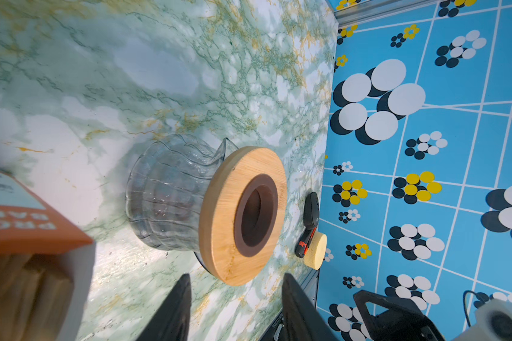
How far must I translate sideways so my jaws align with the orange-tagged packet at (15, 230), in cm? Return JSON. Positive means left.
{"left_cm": 6.3}
